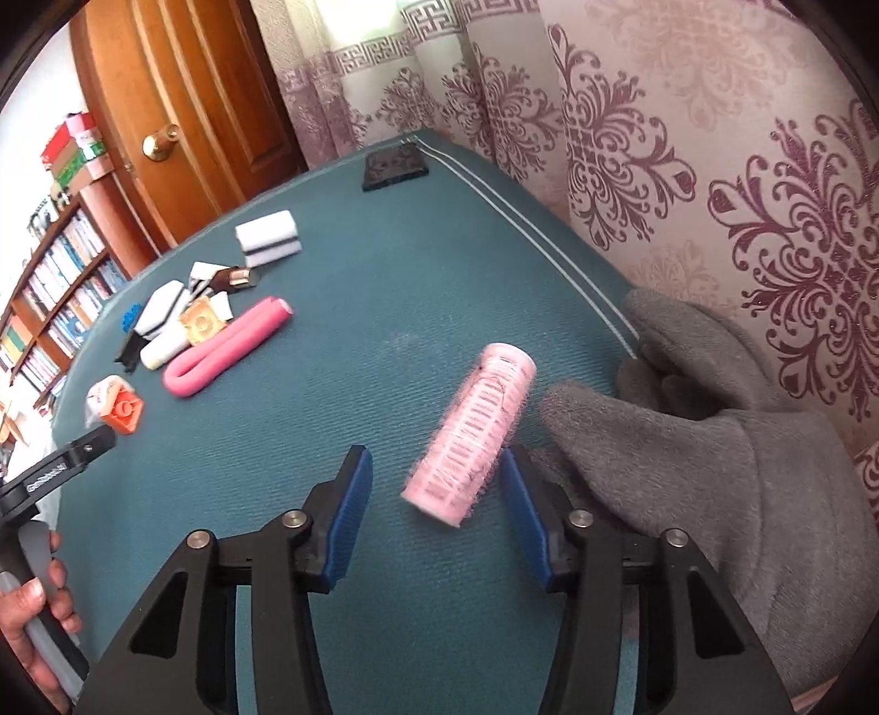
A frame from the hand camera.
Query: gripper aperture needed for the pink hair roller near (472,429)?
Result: ~2.3 centimetres
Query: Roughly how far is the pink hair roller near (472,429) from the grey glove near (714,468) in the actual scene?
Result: ~7.9 centimetres
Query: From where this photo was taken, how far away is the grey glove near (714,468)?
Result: ~6.6 centimetres
